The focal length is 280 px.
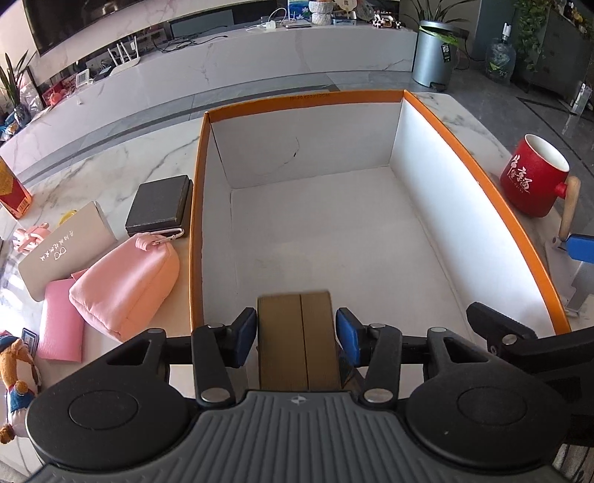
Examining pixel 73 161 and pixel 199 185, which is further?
pixel 73 161

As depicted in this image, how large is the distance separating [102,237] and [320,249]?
0.848 ft

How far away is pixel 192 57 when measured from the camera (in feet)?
3.842

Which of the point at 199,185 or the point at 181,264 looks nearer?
the point at 199,185

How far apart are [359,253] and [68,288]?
1.111 ft

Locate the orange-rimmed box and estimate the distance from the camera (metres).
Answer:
(483, 178), 0.173 metres

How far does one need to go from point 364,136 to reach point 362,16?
1660 millimetres

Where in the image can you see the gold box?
[299,334]

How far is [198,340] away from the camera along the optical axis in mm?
88

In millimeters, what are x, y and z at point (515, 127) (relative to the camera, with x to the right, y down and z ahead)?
(1308, -730, 1166)

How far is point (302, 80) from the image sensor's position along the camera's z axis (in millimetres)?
1373

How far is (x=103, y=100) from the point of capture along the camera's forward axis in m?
1.182

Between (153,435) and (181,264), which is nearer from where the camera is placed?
(153,435)

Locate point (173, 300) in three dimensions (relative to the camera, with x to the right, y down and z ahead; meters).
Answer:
(-0.126, 0.052, 0.257)

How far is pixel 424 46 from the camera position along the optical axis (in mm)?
1165

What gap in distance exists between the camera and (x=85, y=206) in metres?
0.262

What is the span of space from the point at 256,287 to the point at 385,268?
5.01 inches

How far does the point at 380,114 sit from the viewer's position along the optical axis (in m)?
0.272

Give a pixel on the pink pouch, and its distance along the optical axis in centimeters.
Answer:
(123, 282), 21.7 centimeters

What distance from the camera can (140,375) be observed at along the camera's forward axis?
61 mm
